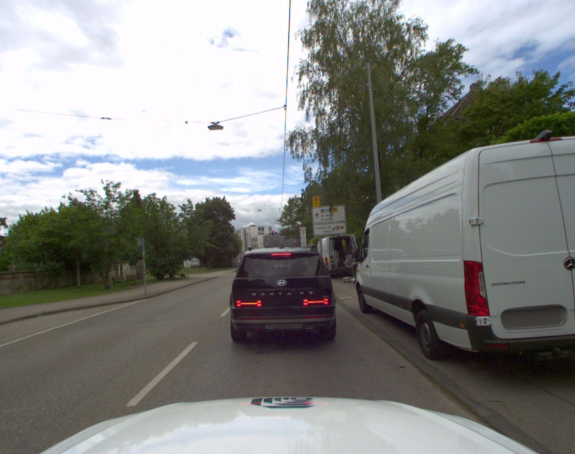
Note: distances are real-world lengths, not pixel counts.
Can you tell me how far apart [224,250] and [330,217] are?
38.5 meters

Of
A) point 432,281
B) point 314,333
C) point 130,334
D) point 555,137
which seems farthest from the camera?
point 130,334

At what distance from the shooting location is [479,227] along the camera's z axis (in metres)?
4.06

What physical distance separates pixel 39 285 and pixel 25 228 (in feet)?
21.8

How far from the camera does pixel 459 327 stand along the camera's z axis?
4264 millimetres

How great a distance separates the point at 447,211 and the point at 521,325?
1449 millimetres

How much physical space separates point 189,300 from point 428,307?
446 inches

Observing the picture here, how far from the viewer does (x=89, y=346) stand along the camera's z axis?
23.0 ft

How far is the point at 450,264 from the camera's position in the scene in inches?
174

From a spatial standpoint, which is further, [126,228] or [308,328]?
[126,228]

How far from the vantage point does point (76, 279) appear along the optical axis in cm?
2987

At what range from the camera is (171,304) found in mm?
13929

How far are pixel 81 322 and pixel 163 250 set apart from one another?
2182 cm

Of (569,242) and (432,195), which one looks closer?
(569,242)

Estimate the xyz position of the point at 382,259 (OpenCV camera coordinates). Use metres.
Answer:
(1.82, 0.64, 7.30)

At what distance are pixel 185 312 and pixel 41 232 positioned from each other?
1750cm

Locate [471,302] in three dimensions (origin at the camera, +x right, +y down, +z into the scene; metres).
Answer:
(1.96, 0.80, 4.04)

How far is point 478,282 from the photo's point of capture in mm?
4001

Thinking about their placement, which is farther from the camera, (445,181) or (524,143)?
(445,181)

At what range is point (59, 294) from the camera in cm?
2103

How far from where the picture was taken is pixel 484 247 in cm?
401

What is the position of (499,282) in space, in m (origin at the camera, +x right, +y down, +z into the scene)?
(2.18, 0.57, 3.91)

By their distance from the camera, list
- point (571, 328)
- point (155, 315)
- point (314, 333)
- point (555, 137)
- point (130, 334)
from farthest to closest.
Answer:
1. point (155, 315)
2. point (130, 334)
3. point (314, 333)
4. point (555, 137)
5. point (571, 328)
